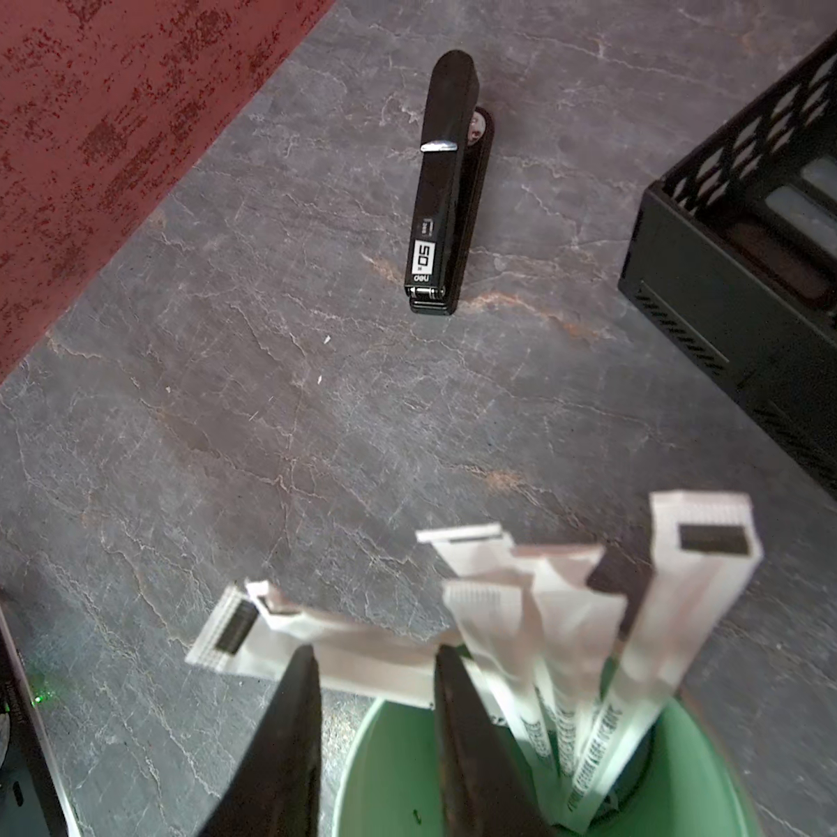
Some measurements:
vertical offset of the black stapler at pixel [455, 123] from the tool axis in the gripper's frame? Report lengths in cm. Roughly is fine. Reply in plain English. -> About 11 cm up.
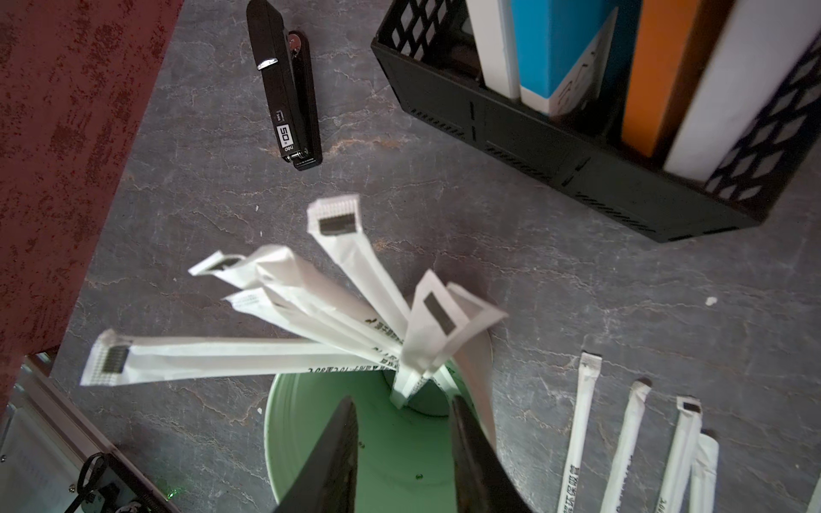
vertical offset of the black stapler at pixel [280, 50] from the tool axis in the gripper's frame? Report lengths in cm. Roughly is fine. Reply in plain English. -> About 13 cm up.
